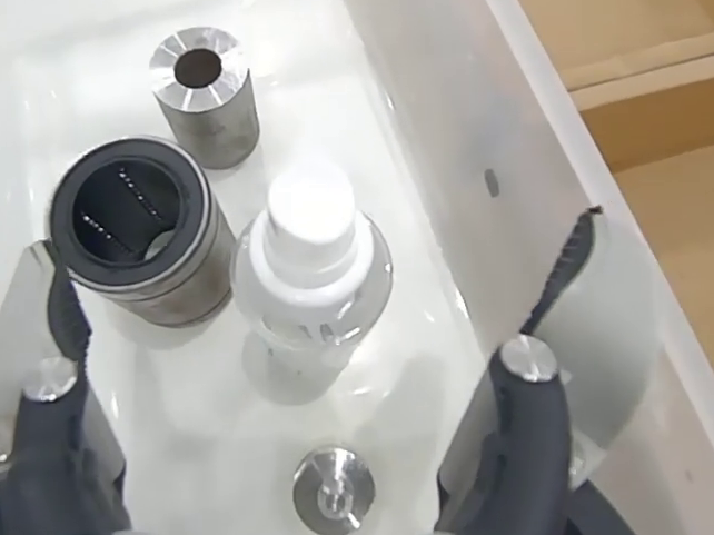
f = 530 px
To get rid of the steel bushing with a single half-width crop, which side should I cut away, left or right?
=> left
The steel bushing should sit in the middle of the final image. Trimming is not allowed, only adding canvas: which side, right or left?
=> left
